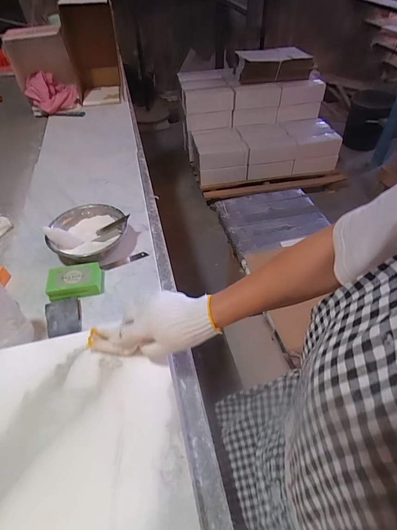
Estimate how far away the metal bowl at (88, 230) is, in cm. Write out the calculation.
Edges: (44, 234), (123, 233)
True size ≈ 17.0 cm
Apparent size = sqrt((123 - 44)^2 + (234 - 233)^2) = 79 px
Focal length ≈ 320 px
Depth = focal length * true size / apparent size = 320 * 17.0 / 79 = 68.9 cm
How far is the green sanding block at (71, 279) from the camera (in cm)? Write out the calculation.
Edges: (45, 285), (104, 277)
True size ≈ 11.3 cm
Apparent size = sqrt((104 - 45)^2 + (285 - 277)^2) = 60 px
Depth = focal length * true size / apparent size = 320 * 11.3 / 60 = 60.3 cm
